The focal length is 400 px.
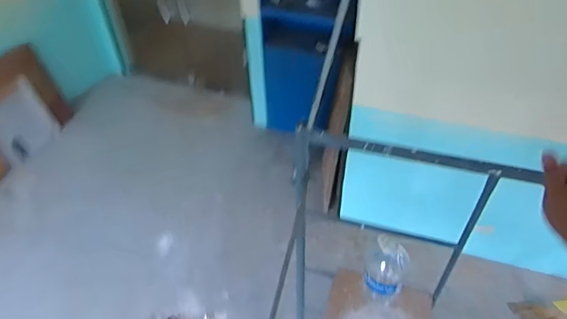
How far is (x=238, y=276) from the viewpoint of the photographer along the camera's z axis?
2.706 metres

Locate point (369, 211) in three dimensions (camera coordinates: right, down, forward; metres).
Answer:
(0.585, 0.352, 2.663)

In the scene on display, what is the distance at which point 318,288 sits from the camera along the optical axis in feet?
6.949

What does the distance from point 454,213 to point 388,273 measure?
3.037 feet

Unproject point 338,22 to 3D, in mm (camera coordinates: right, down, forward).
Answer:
(315, -780, 2285)

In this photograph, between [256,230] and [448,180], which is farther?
[256,230]

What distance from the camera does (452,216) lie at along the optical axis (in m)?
2.296

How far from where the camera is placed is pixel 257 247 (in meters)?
2.790

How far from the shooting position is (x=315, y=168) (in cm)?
282.7

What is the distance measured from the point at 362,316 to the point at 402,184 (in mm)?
1134

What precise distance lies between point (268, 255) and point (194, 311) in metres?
0.582

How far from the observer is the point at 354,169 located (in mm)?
2579

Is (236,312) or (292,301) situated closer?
(292,301)

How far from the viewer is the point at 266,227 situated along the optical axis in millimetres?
2856

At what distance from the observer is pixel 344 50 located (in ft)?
7.633

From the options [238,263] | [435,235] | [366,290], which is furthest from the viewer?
[238,263]

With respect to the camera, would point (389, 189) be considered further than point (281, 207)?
No

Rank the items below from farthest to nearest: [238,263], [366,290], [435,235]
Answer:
[238,263], [435,235], [366,290]

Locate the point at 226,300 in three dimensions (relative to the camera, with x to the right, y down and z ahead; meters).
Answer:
(-0.368, 0.923, 2.628)

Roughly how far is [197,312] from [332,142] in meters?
1.371

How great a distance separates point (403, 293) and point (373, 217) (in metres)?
1.143

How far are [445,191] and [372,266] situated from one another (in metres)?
0.973

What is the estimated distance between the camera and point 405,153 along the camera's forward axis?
3.872ft
